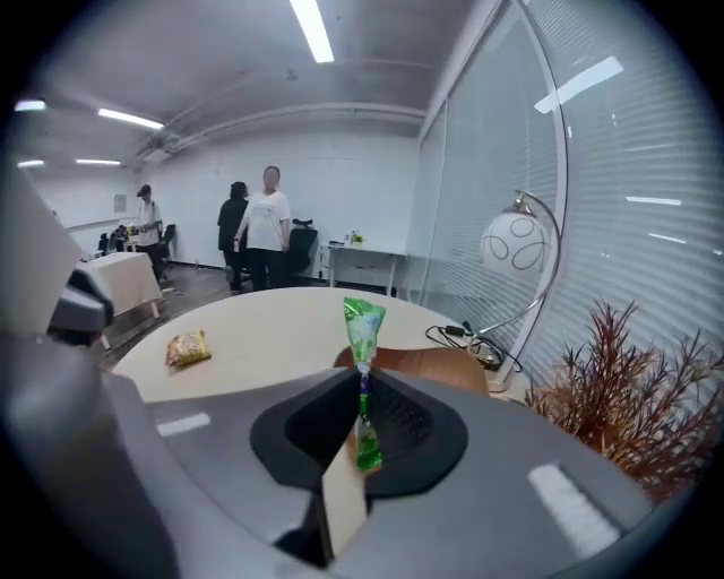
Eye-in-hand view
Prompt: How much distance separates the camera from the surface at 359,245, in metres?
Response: 2.343

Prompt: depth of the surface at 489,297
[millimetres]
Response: 620

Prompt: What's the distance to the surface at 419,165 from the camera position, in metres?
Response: 2.082

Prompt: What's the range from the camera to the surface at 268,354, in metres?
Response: 0.336

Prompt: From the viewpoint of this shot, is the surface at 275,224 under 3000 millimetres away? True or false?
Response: True

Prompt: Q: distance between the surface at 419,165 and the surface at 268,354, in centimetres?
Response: 272.3

